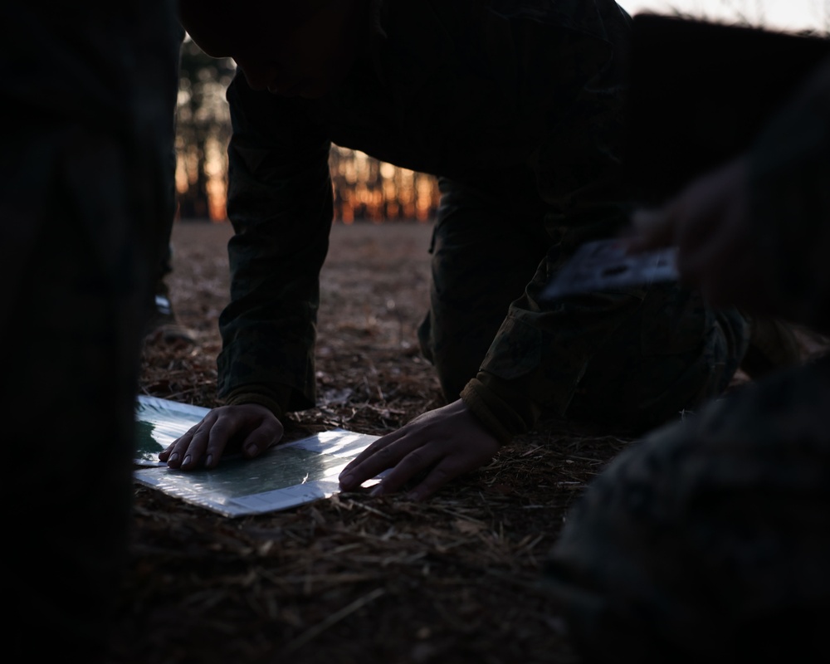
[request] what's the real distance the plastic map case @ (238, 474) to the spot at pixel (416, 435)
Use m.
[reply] 0.25
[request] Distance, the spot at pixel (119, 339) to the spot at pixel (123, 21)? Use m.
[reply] 0.28
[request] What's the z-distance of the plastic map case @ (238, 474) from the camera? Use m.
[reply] 1.48
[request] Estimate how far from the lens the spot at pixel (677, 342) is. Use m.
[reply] 1.77
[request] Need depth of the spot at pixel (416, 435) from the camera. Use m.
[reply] 1.40
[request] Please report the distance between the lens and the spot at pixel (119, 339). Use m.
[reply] 1.02
